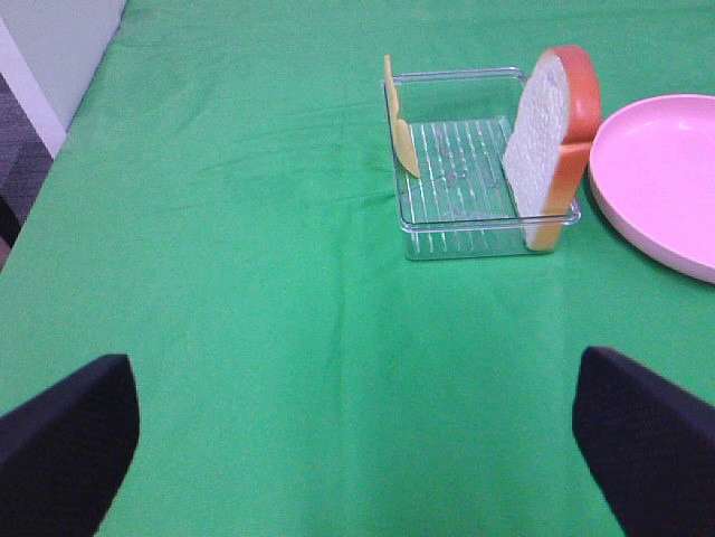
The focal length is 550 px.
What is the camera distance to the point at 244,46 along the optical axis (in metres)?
0.65

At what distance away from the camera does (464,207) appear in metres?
0.48

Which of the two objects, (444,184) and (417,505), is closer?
(417,505)

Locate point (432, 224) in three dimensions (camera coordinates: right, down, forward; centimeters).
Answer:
(5.8, -1.5, 41.5)

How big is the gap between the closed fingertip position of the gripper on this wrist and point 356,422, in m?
0.26

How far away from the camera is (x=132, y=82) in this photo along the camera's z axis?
2.016 ft

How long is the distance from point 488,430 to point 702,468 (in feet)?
0.95

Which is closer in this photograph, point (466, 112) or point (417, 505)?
point (417, 505)

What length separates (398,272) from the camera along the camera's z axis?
1.440ft

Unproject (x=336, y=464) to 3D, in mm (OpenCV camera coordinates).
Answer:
(-12, 138, 347)

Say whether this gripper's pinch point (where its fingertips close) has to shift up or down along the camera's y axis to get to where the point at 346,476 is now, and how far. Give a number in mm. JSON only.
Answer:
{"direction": "down", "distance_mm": 112}

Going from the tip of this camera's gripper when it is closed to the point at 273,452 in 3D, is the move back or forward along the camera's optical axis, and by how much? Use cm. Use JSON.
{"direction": "forward", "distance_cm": 23.3}

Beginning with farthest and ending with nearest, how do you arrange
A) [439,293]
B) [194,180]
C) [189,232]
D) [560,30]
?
[560,30] → [194,180] → [189,232] → [439,293]

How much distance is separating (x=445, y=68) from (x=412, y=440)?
41.4cm

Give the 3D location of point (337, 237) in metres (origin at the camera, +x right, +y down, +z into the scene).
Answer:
(-0.015, -0.005, 0.463)

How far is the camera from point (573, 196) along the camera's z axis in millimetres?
397

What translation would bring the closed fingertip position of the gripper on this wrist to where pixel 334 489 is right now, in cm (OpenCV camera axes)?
(-1.3, 11.8, 21.8)

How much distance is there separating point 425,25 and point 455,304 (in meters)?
0.40

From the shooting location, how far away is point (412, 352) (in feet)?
1.29

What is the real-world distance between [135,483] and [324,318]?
0.531 ft

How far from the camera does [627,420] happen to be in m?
0.10

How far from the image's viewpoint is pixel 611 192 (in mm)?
478

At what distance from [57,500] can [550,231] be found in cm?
38.4

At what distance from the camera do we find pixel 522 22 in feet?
2.18

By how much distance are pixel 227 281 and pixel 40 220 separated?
186mm

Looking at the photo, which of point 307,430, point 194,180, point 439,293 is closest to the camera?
point 307,430

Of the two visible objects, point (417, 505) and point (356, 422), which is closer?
point (417, 505)
